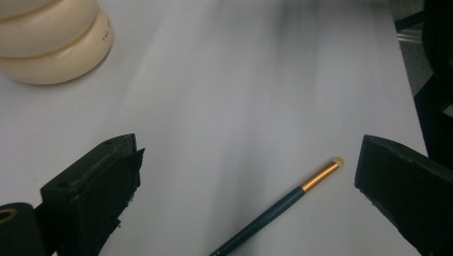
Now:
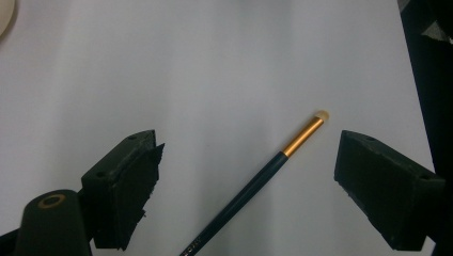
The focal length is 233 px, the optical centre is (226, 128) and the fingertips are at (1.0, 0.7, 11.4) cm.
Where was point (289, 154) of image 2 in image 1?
[306, 189]
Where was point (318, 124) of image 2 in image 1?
[334, 167]
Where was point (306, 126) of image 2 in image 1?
[321, 169]
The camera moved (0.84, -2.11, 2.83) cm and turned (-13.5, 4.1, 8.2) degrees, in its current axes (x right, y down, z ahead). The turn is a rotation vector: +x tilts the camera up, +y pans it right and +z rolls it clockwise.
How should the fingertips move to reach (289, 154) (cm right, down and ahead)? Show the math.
In image 1: (306, 189)
Lens distortion: small
Without the rotation = (306, 189) rotated by (13.5, -4.1, -8.2) degrees = (290, 122)
Disparity in y = 122 - 154 = -32 px
Pixels from centre = 122 - 128 = -6 px
Depth = (focal length * move down - pixels from centre * move ahead) / disparity = (233 * (-2.11) - (-6) * 2.83) / (-32) = (-491.63 - (-16.98)) / (-32) = -474.65 / (-32) = 14.8 cm
Right of the camera = (x - centre x) * depth / focal length = (289 - 226) * 14.8 / 233 = 4.0 cm
Down from the camera = (y - centre y) * depth / focal length = (154 - 128) * 14.8 / 233 = 1.7 cm
From the fingertips = (right, down, depth) - fingertips = (4.0, 1.7, 14.8) - (1.0, 0.7, 11.4) = (3.0, 1.0, 3.4) cm
Would the fingertips close on that exact spot? no
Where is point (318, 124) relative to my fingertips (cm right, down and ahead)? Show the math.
In image 1: (334, 167)
Lens distortion: small
Without the rotation = (334, 167) rotated by (13.5, -4.1, -8.2) degrees = (314, 97)
Disparity in y = 97 - 124 = -27 px
Pixels from centre = 97 - 128 = -31 px
Depth = (focal length * move down - pixels from centre * move ahead) / disparity = (233 * (-2.11) - (-31) * 2.83) / (-27) = (-491.63 - (-87.73)) / (-27) = -403.9 / (-27) = 15.0 cm
Right of the camera = (x - centre x) * depth / focal length = (318 - 226) * 15.0 / 233 = 5.9 cm
Down from the camera = (y - centre y) * depth / focal length = (124 - 128) * 15.0 / 233 = -0.3 cm
From the fingertips = (right, down, depth) - fingertips = (5.9, -0.3, 15.0) - (1.0, 0.7, 11.4) = (4.9, -1.0, 3.6) cm
Would the fingertips close on that exact spot? no
